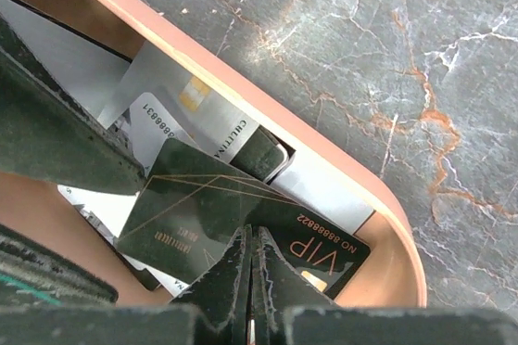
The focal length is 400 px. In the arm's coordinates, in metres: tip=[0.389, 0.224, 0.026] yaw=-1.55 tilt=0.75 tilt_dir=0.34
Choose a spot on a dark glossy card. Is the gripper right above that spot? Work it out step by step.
Dark glossy card: pixel (199, 199)
Going straight down, the gripper lands at: (264, 222)
Offset right in the image ≈ -0.019 m
Offset up in the image ≈ 0.012 m
Image right, in the arm's axes = (cos(yaw), sin(yaw)) = (cos(-1.55), sin(-1.55)) = (0.021, -1.000)
Image up, in the arm's axes = (-sin(yaw), cos(yaw)) = (1.000, 0.021)
Move = offset right × image right + offset up × image up = -0.019 × (0.021, -1.000) + 0.012 × (1.000, 0.021) = (0.012, 0.019) m
New position = tip + move = (0.389, 0.224) + (0.012, 0.019) = (0.401, 0.243) m
Length of the move = √(0.012² + 0.019²) = 0.022 m
Lined up (within 0.02 m)? 0.022 ≥ 0.02, so no
